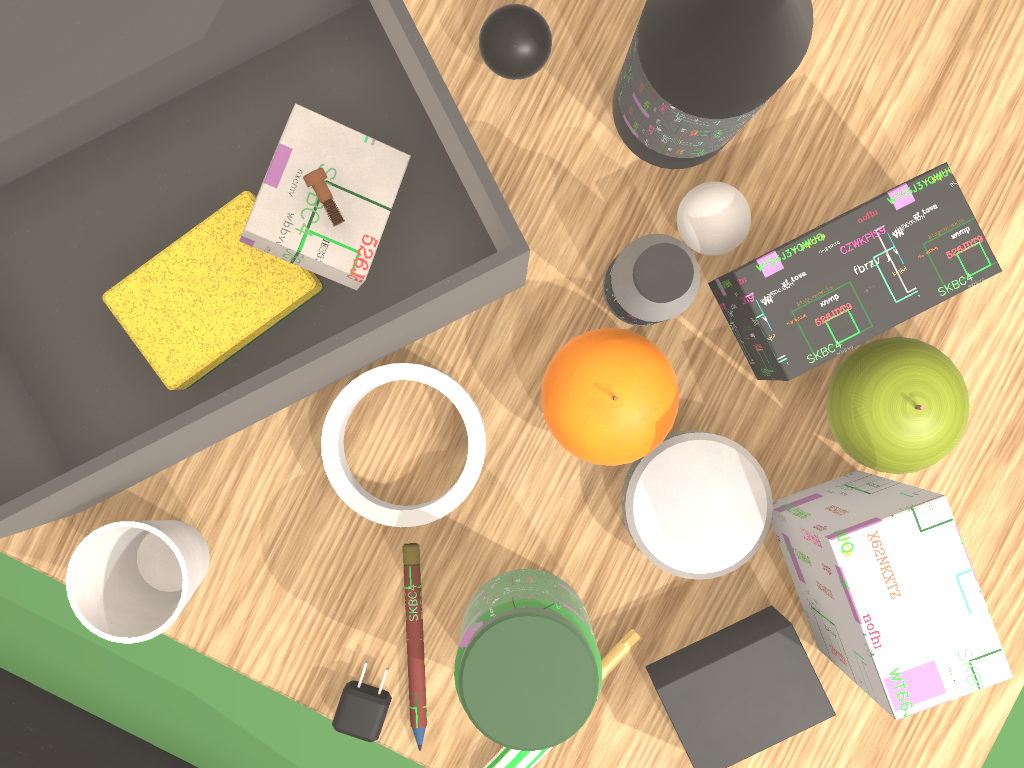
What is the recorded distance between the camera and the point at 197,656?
1417 millimetres

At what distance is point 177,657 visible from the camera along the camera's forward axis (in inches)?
55.79

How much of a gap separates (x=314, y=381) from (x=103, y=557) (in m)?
0.165

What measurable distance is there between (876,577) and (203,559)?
376 millimetres

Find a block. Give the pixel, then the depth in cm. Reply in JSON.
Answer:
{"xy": [740, 690], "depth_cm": 69.9}

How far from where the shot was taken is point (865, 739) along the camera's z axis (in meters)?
0.755

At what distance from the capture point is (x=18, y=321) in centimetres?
75.0

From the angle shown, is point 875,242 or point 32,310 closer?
point 875,242

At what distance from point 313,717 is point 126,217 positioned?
821 mm

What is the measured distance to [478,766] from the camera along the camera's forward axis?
755 millimetres

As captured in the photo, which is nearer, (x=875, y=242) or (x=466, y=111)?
(x=875, y=242)

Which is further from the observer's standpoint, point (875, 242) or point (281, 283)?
point (281, 283)

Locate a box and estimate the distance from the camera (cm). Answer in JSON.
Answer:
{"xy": [353, 189], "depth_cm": 71.1}

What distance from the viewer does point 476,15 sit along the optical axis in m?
0.751

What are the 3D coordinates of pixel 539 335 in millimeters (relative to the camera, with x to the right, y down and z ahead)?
(17, -29, 753)

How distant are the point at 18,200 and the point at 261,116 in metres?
0.154

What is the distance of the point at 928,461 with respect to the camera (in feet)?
2.284

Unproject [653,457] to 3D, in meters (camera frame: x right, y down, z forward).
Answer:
(0.081, 0.042, 0.719)

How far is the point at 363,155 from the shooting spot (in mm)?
717
